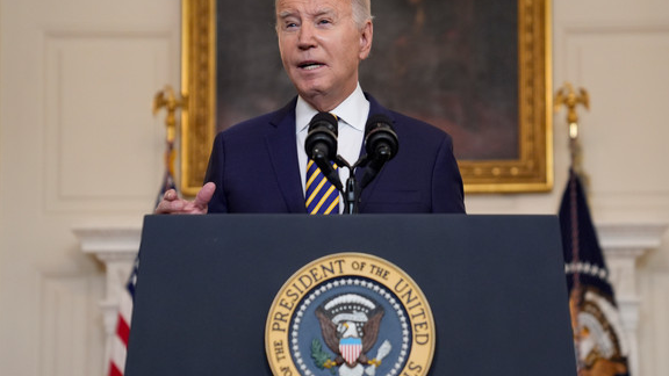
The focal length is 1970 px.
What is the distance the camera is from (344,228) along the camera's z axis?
3.35 meters

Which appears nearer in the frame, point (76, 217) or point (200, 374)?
point (200, 374)

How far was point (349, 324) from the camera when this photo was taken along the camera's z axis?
324 centimetres

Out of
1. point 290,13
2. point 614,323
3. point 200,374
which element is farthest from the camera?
point 614,323

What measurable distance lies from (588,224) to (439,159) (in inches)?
223

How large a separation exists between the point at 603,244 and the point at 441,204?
590cm

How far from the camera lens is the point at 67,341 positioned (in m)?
11.0

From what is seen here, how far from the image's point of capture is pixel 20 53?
11375mm

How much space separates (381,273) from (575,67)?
317 inches

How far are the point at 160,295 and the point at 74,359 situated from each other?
7.76 meters

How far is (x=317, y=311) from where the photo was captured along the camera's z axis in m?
3.26

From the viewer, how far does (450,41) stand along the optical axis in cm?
1123

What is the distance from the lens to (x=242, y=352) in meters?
3.29

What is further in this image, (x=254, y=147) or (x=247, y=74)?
(x=247, y=74)

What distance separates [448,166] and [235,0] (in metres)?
6.49

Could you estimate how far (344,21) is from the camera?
487cm

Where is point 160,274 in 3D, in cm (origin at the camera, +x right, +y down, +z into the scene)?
(-30, 15, 339)

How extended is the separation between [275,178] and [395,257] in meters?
1.36

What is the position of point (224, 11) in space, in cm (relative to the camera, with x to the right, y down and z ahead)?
(-62, -101, 1120)

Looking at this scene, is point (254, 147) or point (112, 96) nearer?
point (254, 147)

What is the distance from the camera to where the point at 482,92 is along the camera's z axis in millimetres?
11162

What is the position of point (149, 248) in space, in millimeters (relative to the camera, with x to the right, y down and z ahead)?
(-320, 105, 3410)

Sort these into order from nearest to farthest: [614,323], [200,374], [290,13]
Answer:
[200,374] → [290,13] → [614,323]
